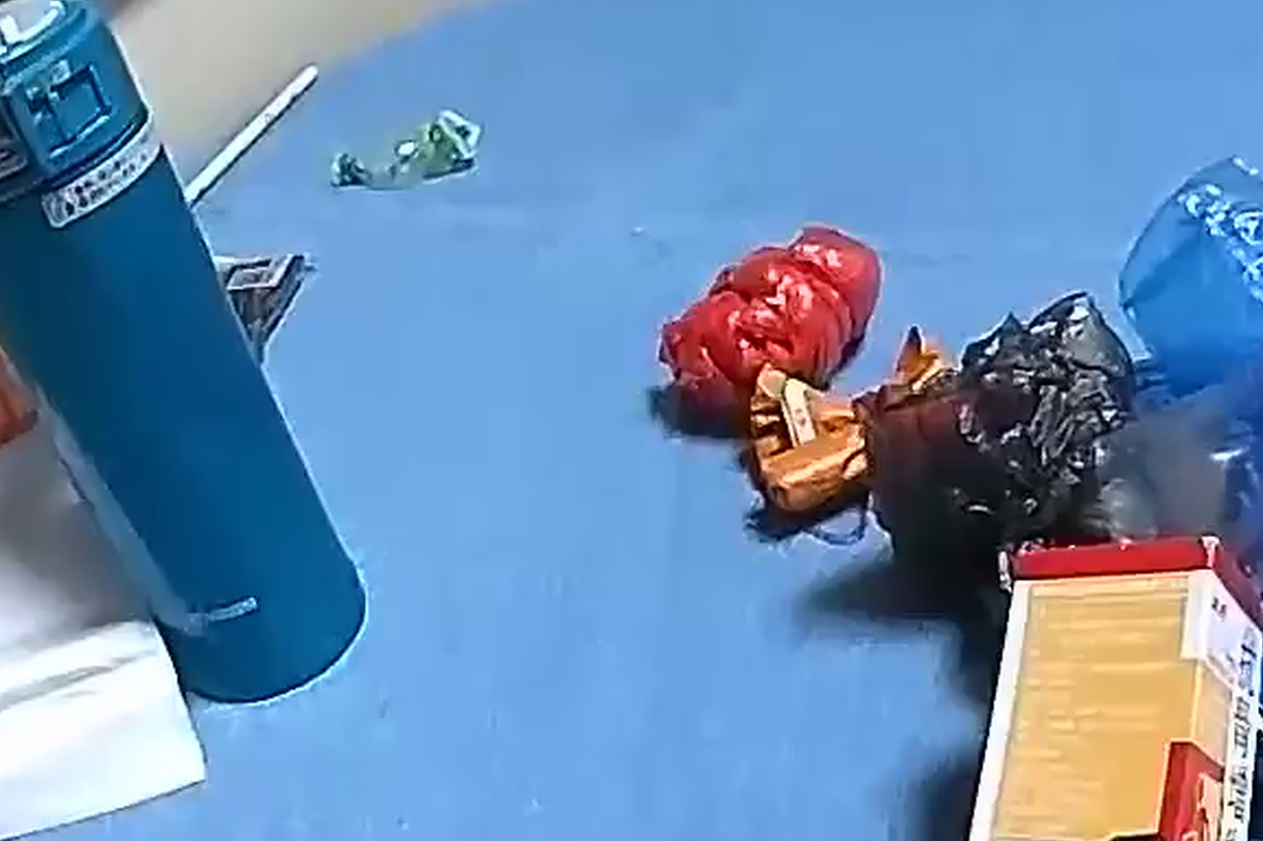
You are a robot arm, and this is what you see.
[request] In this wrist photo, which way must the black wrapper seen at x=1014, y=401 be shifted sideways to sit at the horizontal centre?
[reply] left
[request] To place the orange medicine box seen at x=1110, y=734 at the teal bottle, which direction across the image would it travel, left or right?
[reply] left
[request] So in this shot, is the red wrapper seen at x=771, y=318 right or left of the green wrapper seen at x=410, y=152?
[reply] right
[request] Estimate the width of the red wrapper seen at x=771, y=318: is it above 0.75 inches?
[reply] Yes.
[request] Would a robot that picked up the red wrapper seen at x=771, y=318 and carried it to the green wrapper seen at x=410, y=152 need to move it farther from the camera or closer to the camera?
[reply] farther
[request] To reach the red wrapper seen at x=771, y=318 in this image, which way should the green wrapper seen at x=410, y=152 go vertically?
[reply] down
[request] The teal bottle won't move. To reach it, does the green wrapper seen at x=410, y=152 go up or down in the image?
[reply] down
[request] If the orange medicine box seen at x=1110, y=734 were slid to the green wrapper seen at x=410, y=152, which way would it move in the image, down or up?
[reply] up
